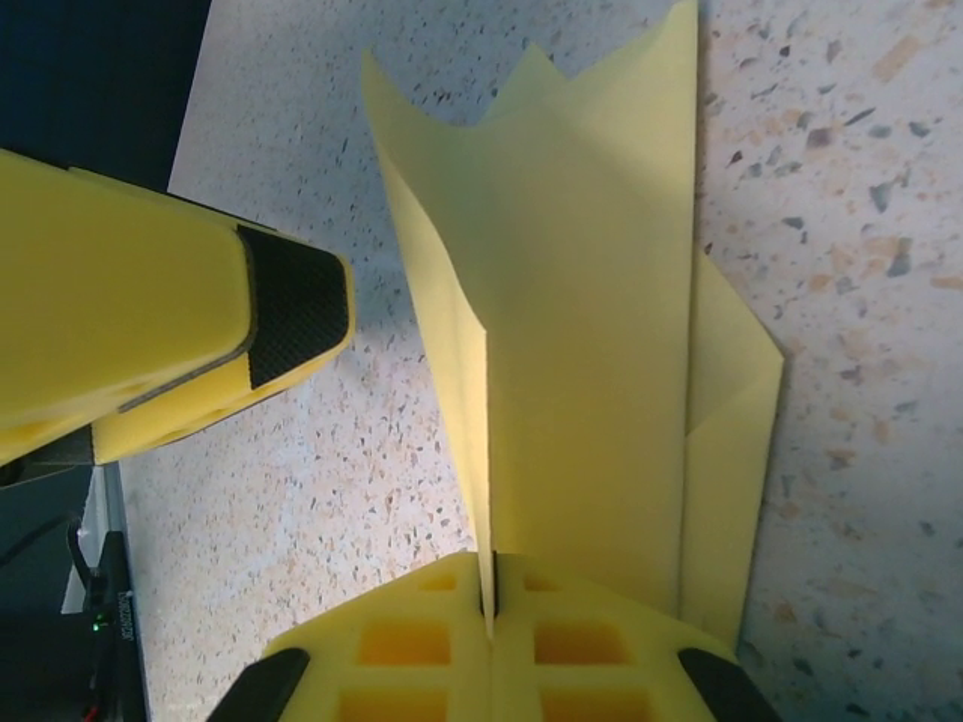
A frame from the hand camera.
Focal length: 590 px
<question>How far must you still advance to be level with the paper at column 543, row 218?</question>
<answer>Approximately 4.5 cm.</answer>
<question>The paper at column 543, row 218: lateral and vertical shift needed to align the TCP?</question>
<answer>1.0 cm right, then 4.8 cm up.</answer>
